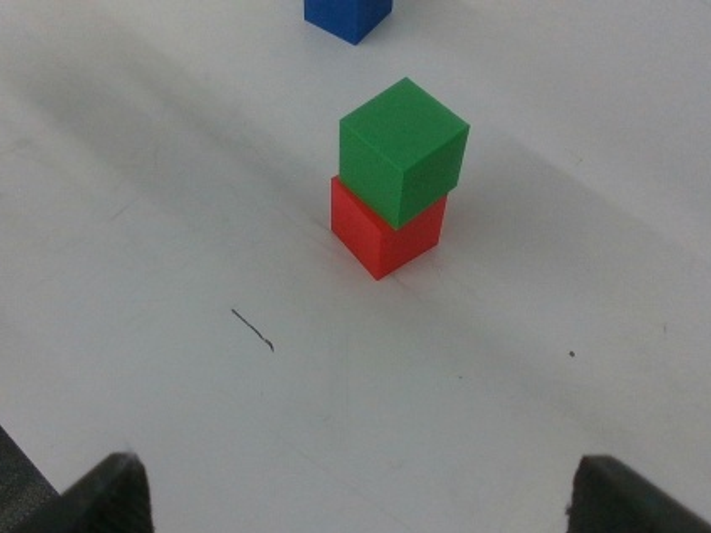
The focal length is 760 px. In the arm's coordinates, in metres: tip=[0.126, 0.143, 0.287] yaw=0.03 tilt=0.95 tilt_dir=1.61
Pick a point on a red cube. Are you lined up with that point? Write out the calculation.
Red cube: at (384, 246)
Going straight down, the gripper lands: below the picture
Gap right in the picture ≈ 0.027 m
Gap up in the picture ≈ 0.239 m
Picture right, in the arm's axes = (cos(yaw), sin(yaw)) = (cos(0.03), sin(0.03)) = (1.000, 0.030)
Picture up, in the arm's axes = (-sin(yaw), cos(yaw)) = (-0.030, 1.000)
Move = gap right × picture right + gap up × picture up = 0.027 × (1.000, 0.030) + 0.239 × (-0.030, 1.000) = (0.020, 0.240) m
Goal = tip + move = (0.126, 0.143) + (0.020, 0.240) = (0.146, 0.383) m
Length of the move = √(0.020² + 0.240²) = 0.241 m
Lined up (within 0.02 m)? 0.241 ≥ 0.02, so no
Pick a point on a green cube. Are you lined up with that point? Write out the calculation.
Green cube: at (402, 135)
Going straight down, the gripper lands: below the picture
Gap right in the picture ≈ 0.033 m
Gap up in the picture ≈ 0.259 m
Picture right, in the arm's axes = (cos(yaw), sin(yaw)) = (cos(0.03), sin(0.03)) = (1.000, 0.030)
Picture up, in the arm's axes = (-sin(yaw), cos(yaw)) = (-0.030, 1.000)
Move = gap right × picture right + gap up × picture up = 0.033 × (1.000, 0.030) + 0.259 × (-0.030, 1.000) = (0.025, 0.260) m
Goal = tip + move = (0.126, 0.143) + (0.025, 0.260) = (0.151, 0.403) m
Length of the move = √(0.025² + 0.260²) = 0.261 m
Lined up (within 0.02 m)? 0.261 ≥ 0.02, so no
